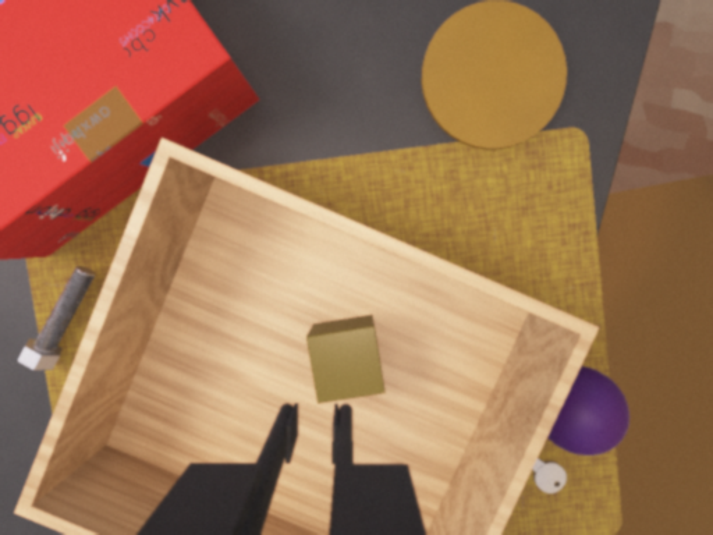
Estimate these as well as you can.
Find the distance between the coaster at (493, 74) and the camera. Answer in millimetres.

approx. 259 mm

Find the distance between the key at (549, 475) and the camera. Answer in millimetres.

approx. 275 mm

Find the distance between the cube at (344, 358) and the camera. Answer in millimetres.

approx. 233 mm

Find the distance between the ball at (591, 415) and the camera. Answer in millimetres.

approx. 226 mm

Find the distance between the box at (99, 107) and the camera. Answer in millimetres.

approx. 205 mm

